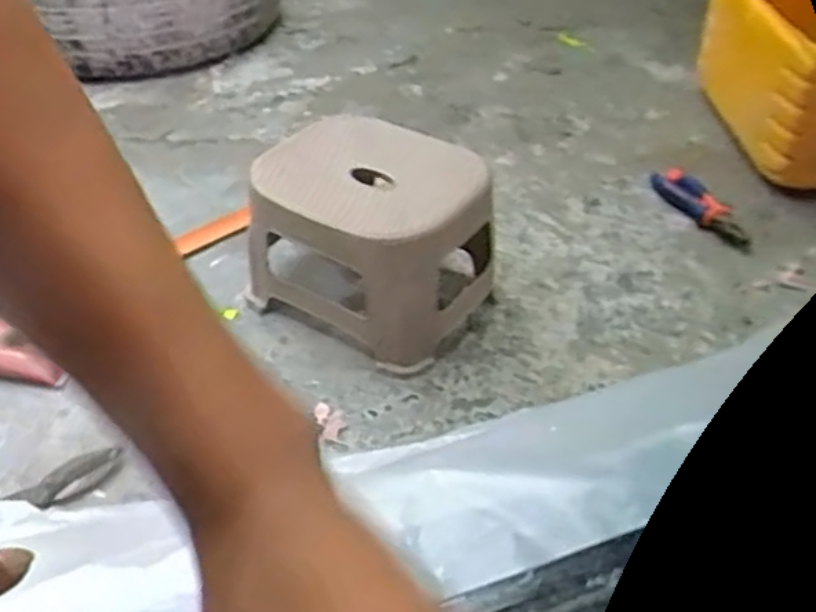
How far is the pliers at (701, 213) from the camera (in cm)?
121.7
